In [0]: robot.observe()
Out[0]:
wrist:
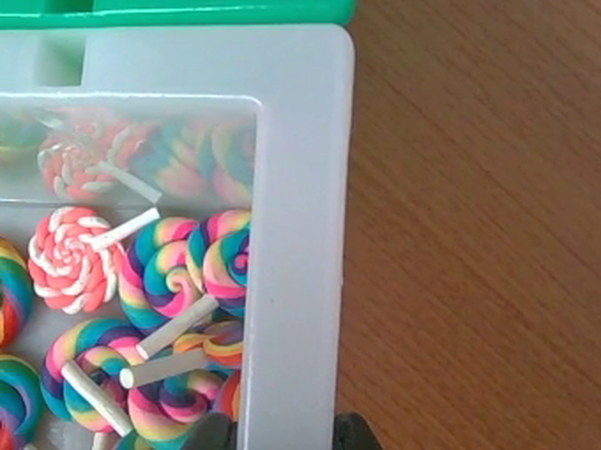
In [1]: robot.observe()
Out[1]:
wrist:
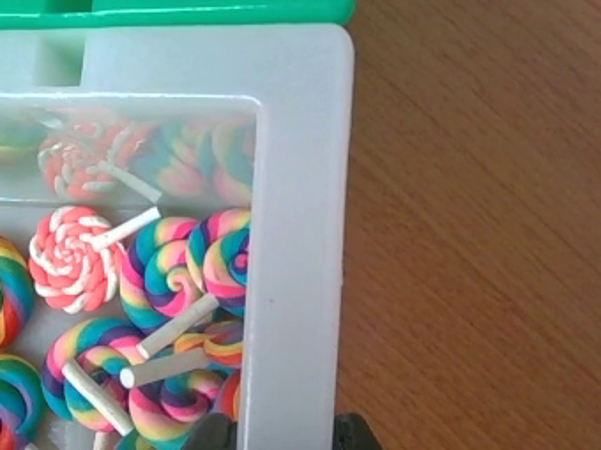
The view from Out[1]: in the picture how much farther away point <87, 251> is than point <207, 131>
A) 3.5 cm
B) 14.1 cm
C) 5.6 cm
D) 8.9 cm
C

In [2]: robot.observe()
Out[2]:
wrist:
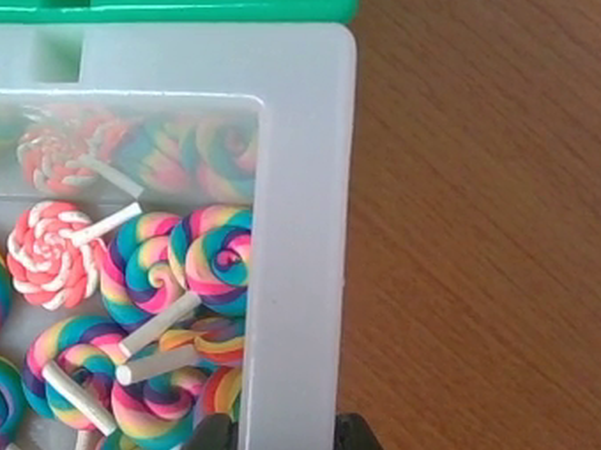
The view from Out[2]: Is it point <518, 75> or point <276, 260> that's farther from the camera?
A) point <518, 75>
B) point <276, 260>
A

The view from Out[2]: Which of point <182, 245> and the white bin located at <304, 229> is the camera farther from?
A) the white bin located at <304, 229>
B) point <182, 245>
B

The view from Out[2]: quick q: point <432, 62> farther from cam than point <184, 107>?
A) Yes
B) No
A

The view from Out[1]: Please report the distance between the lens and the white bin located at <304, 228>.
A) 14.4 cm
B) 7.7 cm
B

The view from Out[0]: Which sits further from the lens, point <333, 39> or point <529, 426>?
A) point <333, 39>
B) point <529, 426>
B

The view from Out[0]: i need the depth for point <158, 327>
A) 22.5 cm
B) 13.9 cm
B

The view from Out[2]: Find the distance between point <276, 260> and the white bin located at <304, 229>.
0.5 cm

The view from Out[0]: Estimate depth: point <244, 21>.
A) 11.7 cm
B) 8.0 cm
B

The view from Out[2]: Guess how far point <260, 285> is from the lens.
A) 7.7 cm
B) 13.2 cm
A

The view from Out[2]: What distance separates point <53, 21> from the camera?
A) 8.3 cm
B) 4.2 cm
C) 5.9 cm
A

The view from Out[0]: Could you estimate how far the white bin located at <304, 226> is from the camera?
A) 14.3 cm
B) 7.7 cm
B

